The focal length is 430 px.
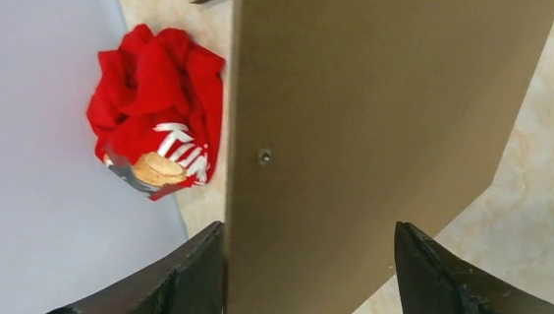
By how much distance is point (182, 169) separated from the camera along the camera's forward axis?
1.874ft

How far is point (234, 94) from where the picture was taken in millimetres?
101

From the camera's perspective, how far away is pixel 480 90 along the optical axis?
0.23 metres

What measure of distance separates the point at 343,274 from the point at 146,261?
1.818 feet

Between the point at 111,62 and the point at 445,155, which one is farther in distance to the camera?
the point at 111,62

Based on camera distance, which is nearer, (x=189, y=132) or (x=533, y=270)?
(x=533, y=270)

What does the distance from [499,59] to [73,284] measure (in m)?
0.59

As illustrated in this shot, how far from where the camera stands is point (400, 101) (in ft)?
0.53

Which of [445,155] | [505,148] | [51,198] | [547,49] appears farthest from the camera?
[51,198]

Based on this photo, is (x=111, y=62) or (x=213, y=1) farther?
(x=111, y=62)

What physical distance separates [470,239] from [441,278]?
0.33 meters

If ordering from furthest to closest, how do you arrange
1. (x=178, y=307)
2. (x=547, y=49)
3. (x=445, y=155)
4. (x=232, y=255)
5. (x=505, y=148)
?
(x=505, y=148) → (x=547, y=49) → (x=445, y=155) → (x=232, y=255) → (x=178, y=307)

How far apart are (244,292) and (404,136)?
94mm

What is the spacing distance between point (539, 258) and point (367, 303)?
0.660 feet

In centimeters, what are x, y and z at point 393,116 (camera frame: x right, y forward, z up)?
(4.6, 16.3, 1.6)

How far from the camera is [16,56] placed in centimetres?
59.4

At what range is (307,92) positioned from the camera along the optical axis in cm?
12.0

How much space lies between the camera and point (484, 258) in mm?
376

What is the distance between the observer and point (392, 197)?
19.4 centimetres

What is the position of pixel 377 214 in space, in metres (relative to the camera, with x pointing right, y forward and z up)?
(0.046, 0.189, -0.026)

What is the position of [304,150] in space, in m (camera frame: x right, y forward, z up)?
(0.009, 0.129, 0.002)

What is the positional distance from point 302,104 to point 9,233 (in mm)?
567

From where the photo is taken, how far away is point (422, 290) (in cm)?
11.2
